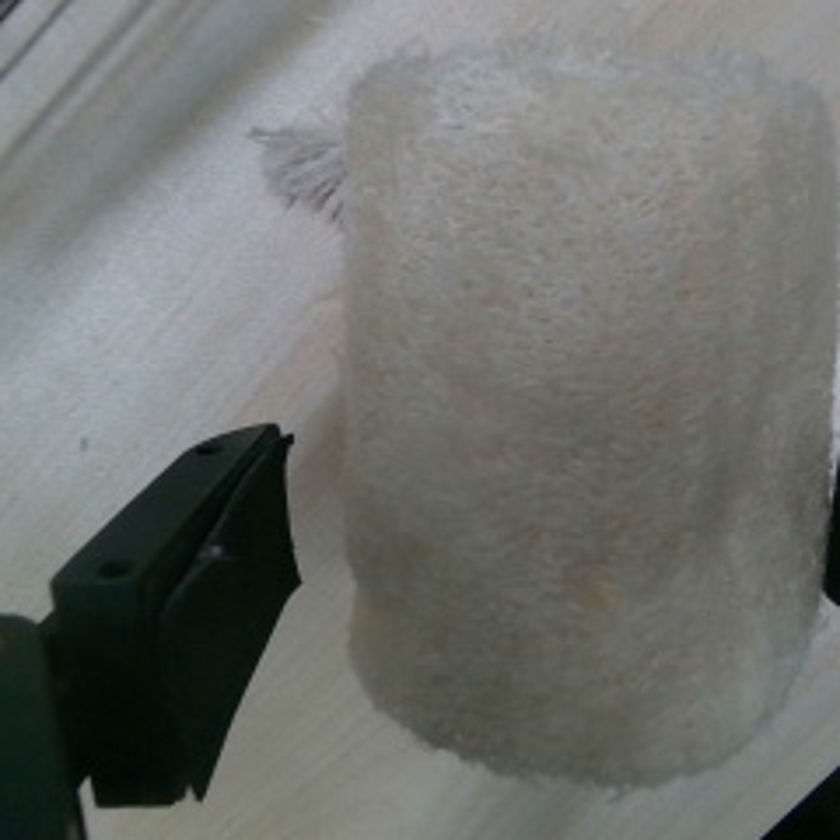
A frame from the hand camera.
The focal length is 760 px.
Width of the pale loofah roll greater than 6.6 centimetres?

No.

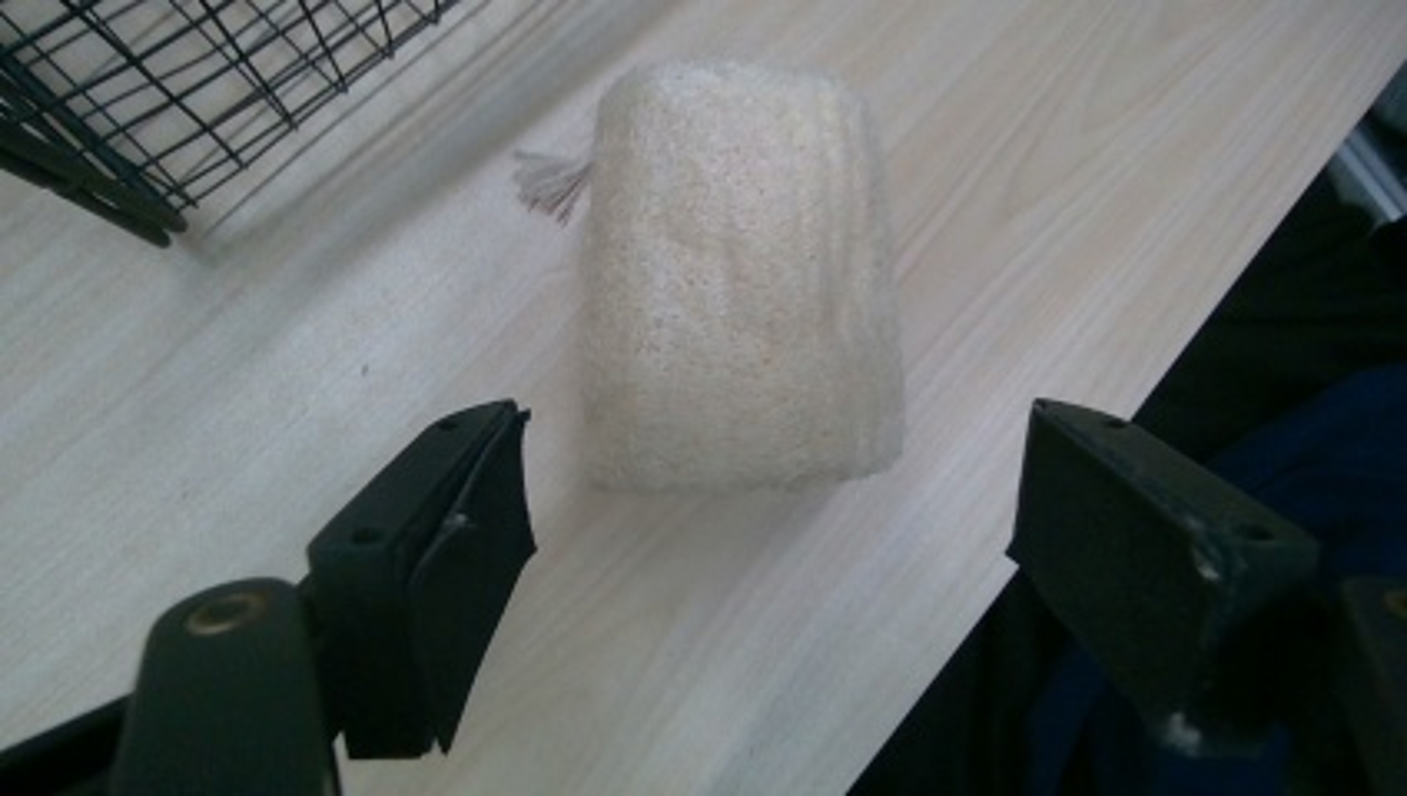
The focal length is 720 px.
Width of the loofah greater than 3 centimetres?

Yes.

